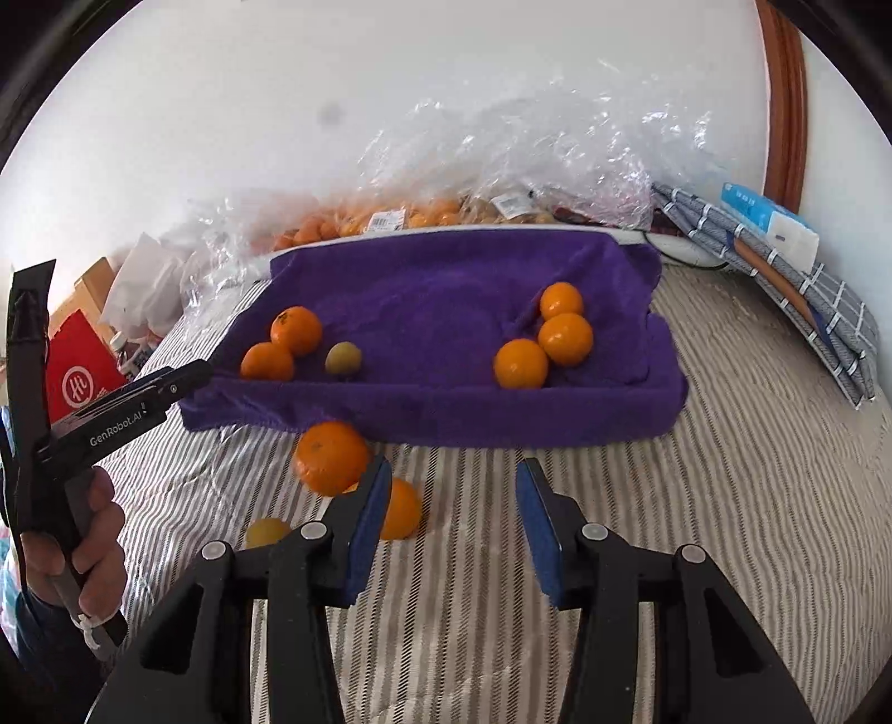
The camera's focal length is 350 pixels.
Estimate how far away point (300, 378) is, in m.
0.24
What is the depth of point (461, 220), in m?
0.38
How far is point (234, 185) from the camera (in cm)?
43.7
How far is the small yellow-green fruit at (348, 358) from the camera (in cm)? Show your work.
True span ≈ 2.6 cm
Edges: (325, 358), (362, 358)
Span in the image = 362 - 325 = 37 px
Depth = focal length × true span / span in the image = 350 × 2.6 / 37 = 24.6 cm
